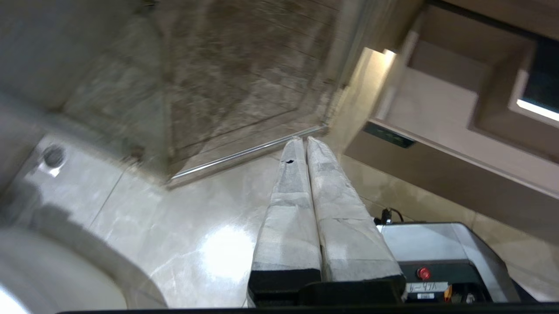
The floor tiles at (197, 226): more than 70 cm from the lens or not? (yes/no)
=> yes
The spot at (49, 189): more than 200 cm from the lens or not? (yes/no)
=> no
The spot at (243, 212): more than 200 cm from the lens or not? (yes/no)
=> no
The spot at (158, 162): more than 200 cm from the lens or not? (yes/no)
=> no
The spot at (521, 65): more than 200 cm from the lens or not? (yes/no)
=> no
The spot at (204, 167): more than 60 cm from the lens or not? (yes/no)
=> yes
